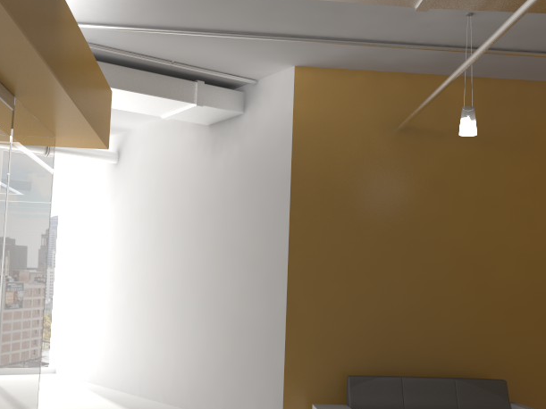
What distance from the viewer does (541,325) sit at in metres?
9.68

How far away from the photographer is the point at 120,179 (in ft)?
46.4

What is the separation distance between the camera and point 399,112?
9893 millimetres

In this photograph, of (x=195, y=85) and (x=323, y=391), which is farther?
(x=195, y=85)

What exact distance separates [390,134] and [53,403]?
6.25m

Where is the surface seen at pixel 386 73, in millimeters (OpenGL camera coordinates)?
(1423, 1639, -9938)

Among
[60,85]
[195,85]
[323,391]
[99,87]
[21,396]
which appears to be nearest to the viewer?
[60,85]

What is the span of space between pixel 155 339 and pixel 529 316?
224 inches

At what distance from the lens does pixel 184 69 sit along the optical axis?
10199 millimetres

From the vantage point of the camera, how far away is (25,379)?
25.5 feet

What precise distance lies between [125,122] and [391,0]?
310 inches

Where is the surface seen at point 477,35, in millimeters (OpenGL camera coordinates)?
(2198, 1818, -8503)

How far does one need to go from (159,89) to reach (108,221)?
490 cm

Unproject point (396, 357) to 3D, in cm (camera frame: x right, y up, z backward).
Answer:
(149, -185, -952)

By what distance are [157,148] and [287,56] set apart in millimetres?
4103

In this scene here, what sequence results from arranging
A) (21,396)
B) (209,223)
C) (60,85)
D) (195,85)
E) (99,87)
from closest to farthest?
1. (60,85)
2. (21,396)
3. (99,87)
4. (195,85)
5. (209,223)

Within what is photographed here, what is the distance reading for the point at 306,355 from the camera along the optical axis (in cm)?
945

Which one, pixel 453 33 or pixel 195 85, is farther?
pixel 195 85

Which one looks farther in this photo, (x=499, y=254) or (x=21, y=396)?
(x=499, y=254)

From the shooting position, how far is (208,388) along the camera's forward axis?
427 inches

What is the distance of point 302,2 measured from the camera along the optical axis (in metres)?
7.79

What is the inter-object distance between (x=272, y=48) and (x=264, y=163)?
1630 mm

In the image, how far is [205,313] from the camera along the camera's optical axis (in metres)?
11.1
